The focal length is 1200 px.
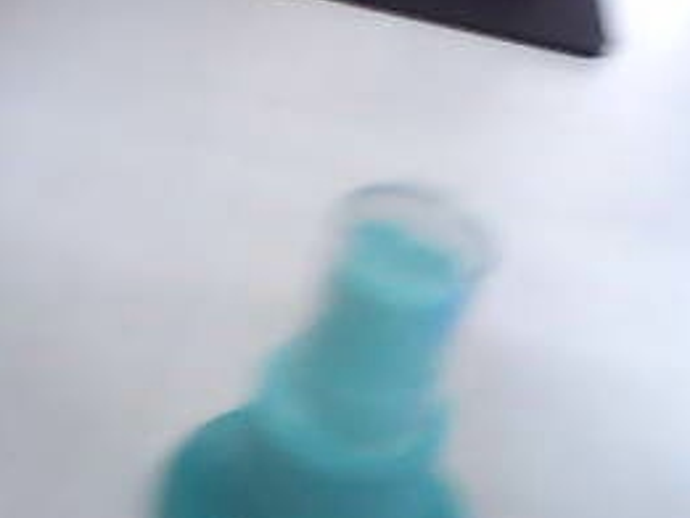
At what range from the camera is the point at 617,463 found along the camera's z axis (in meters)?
0.291

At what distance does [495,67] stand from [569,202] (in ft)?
0.279

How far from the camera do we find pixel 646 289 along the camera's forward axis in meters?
0.356

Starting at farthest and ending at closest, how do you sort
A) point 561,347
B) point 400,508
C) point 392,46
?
point 392,46, point 561,347, point 400,508

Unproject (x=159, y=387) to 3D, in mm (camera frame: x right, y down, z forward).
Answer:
(-43, 30, 275)

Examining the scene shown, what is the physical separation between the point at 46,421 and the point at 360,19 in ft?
0.805

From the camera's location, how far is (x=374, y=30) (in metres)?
0.453

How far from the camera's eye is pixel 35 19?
0.401 m

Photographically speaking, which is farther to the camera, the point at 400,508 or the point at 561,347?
the point at 561,347

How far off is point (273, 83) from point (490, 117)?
2.98 inches

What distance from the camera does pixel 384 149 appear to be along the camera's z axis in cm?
38.7

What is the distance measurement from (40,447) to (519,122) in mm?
227

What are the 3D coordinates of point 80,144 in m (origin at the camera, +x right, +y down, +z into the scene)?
(-0.077, -0.033, 0.349)

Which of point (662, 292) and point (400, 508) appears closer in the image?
point (400, 508)

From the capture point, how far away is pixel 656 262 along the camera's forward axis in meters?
0.369

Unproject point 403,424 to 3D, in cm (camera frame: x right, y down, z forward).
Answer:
(0.7, 1.9, 14.0)

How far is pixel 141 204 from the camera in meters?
0.332

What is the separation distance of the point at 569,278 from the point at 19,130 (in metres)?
0.164

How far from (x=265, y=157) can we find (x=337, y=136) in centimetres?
3.0

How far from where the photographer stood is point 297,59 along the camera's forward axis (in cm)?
42.2

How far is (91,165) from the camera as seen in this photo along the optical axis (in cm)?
34.1

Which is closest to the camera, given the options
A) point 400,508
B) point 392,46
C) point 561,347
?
point 400,508
